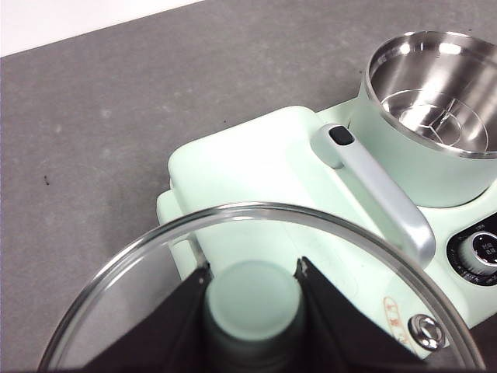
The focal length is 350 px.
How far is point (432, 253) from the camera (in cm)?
25.7
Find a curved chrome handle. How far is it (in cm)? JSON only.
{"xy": [404, 227], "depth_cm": 25.6}
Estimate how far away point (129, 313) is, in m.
0.152
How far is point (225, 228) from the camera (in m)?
0.178
